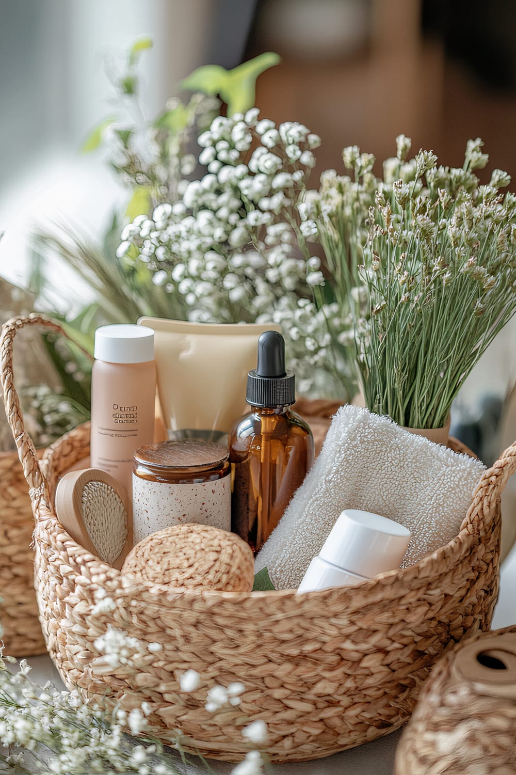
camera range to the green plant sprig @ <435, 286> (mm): 569
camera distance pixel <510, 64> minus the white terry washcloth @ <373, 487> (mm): 107
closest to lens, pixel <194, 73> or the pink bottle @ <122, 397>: pink bottle @ <122, 397>
